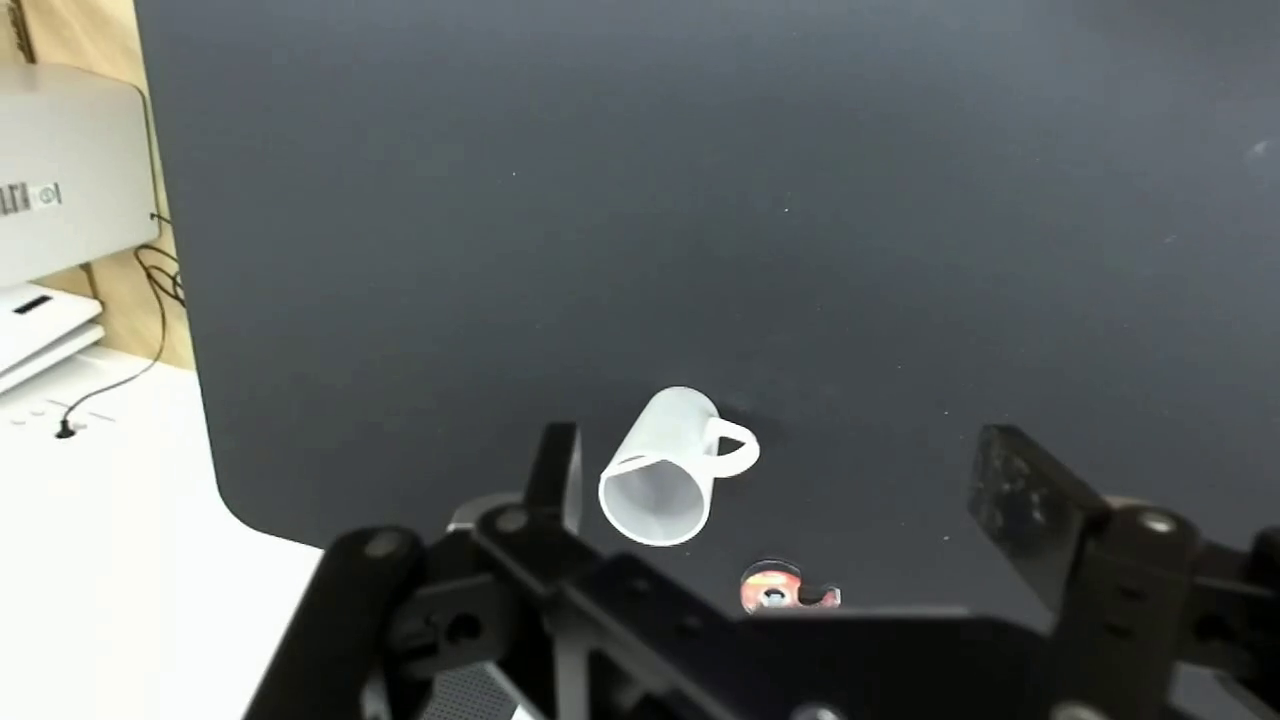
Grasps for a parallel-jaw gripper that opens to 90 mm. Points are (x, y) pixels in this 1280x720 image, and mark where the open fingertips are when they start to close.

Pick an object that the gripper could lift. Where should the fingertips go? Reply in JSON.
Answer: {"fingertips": [[620, 438], [719, 499]]}

